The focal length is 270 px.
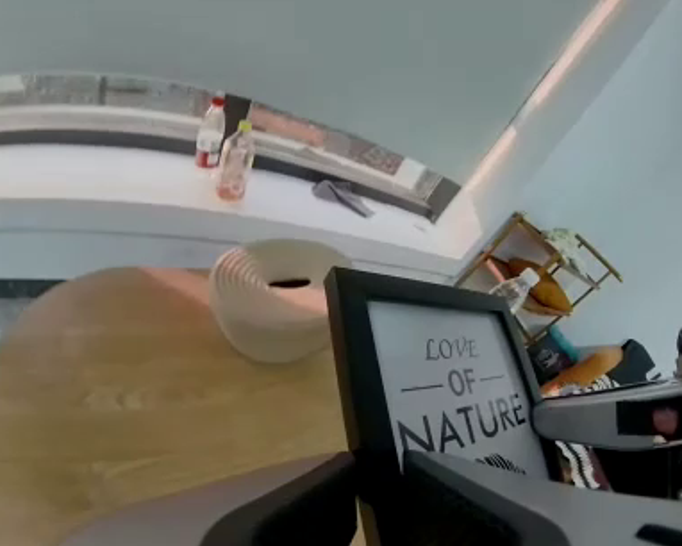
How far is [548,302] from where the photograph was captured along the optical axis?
119.1 centimetres

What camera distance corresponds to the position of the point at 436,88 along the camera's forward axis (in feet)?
2.860

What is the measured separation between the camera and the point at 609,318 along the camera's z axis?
1.432 meters

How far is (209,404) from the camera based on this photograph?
343 mm

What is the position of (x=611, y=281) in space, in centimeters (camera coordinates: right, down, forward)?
(200.2, -2.5, 144.2)

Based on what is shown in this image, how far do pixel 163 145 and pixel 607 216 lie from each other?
94.24 inches

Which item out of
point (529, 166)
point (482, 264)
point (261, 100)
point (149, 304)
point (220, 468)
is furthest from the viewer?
point (482, 264)

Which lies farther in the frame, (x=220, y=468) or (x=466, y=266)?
(x=466, y=266)

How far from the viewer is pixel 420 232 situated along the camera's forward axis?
1202 mm

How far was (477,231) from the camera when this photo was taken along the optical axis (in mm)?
1198

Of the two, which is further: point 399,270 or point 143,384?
point 399,270

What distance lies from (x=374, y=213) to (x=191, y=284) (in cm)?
81.0

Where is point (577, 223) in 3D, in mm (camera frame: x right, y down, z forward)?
(1407, -358, 1283)

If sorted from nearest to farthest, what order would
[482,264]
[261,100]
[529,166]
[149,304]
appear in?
[149,304], [261,100], [529,166], [482,264]

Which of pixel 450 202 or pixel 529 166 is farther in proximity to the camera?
pixel 450 202

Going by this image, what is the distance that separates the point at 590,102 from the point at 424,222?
0.929m

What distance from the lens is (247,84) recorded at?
0.739m

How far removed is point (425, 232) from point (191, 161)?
993mm

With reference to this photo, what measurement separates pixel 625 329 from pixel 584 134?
1579mm

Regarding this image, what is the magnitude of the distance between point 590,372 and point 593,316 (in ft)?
2.715

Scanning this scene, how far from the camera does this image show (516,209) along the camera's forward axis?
1.083 metres

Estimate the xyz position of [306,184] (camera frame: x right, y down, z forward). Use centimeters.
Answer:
(-13.8, -34.5, 106.1)

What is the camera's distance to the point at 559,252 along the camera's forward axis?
881mm
